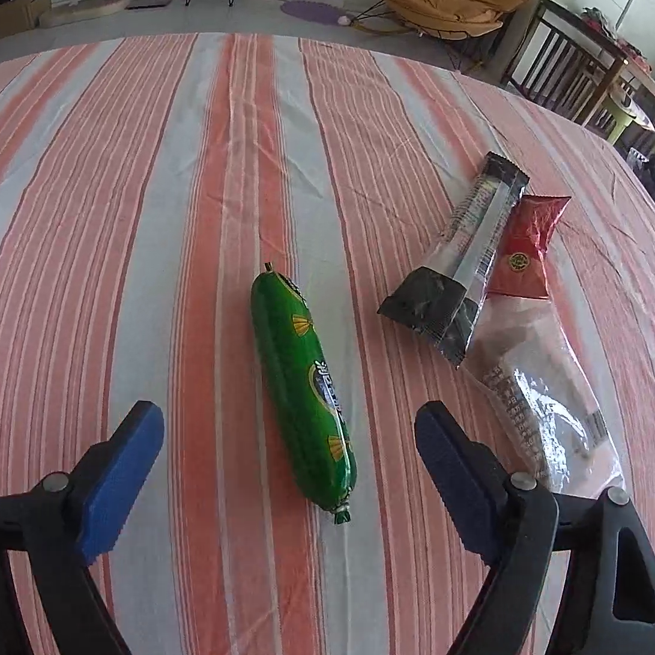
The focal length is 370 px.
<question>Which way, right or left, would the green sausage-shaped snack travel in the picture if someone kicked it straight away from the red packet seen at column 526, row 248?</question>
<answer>Left</answer>
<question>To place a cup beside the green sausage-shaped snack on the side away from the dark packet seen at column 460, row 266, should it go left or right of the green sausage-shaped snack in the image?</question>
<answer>Left</answer>
